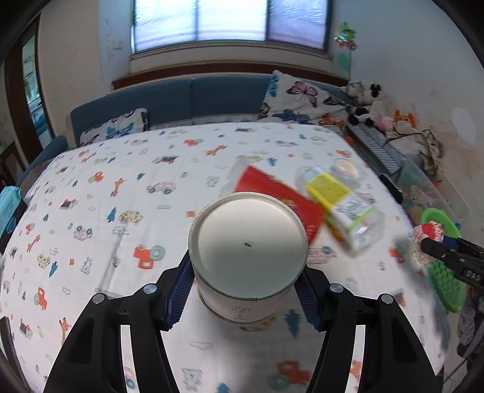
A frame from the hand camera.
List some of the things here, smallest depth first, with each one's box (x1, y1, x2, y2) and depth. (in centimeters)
- clear plastic bottle: [296, 167, 384, 252]; 16.3 cm
- red packet: [233, 166, 325, 245]; 19.3 cm
- round clear container: [331, 158, 364, 189]; 30.0 cm
- stuffed animal: [375, 116, 395, 132]; 82.1 cm
- stuffed animal: [357, 84, 382, 106]; 90.1 cm
- butterfly print pillow: [258, 70, 347, 125]; 95.5 cm
- butterfly print pillow: [79, 108, 149, 146]; 96.4 cm
- stuffed animal: [340, 81, 366, 98]; 96.7 cm
- stuffed animal: [348, 106, 374, 127]; 99.5 cm
- blue sofa: [66, 75, 349, 147]; 102.1 cm

